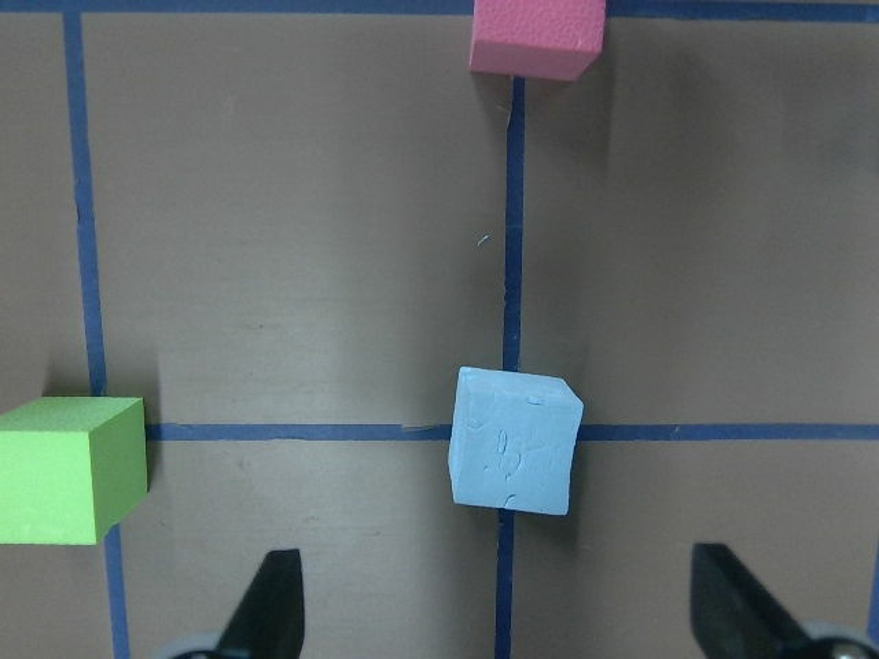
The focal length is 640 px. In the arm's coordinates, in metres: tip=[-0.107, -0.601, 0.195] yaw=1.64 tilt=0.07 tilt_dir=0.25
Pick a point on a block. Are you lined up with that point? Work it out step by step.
Block: at (72, 452)
Spot straight below the gripper: (461, 374)
Gap right in the picture: about -0.201 m
Gap up in the picture: about -0.032 m
Picture right, in the arm's axes = (cos(yaw), sin(yaw)) = (cos(1.64), sin(1.64)) = (-0.069, 0.998)
Picture up, in the arm's axes = (-sin(yaw), cos(yaw)) = (-0.998, -0.069)
Move = gap right * picture right + gap up * picture up = -0.201 * (-0.069, 0.998) + (-0.032) * (-0.998, -0.069) = (0.046, -0.198) m
Target = tip + move = (-0.107, -0.601) + (0.046, -0.198) = (-0.061, -0.799) m
Length of the move = sqrt(0.046^2 + (-0.198)^2) = 0.203 m
Lined up (within 0.02 m)? 0.203 >= 0.02, so no
